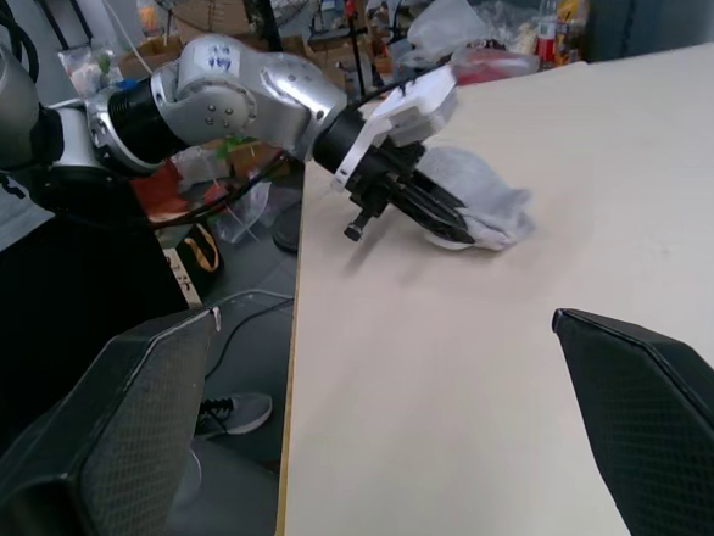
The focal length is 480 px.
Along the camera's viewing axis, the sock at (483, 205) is 37.0 cm out.
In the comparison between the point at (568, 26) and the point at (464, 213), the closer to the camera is the point at (464, 213).
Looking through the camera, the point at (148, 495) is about 6.9 cm away.
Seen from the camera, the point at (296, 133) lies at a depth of 34.7 cm.
